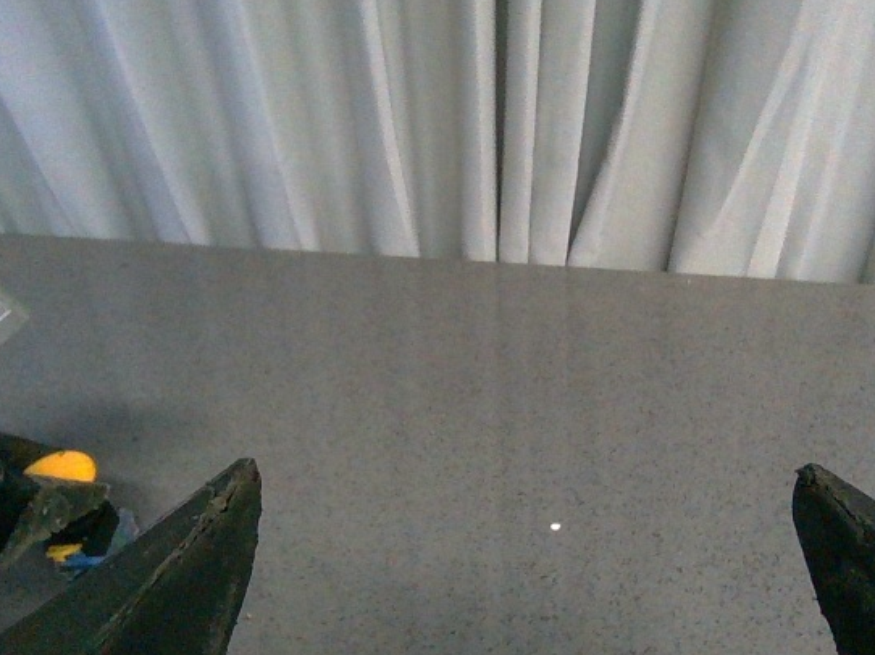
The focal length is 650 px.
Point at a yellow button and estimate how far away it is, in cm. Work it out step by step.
Pixel: (63, 465)
Endpoints: (32, 461), (98, 468)
Apparent span = sqrt((98 - 32)**2 + (468 - 461)**2) = 66 px
True span ~ 3.3 cm
Distance = focal length * true span / apparent span = 650 * 3.3 / 66 = 32.5 cm
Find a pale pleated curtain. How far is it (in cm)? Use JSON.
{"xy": [491, 104], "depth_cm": 60.2}
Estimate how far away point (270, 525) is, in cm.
40.3
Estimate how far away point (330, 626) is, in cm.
34.2
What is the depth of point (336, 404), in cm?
50.4
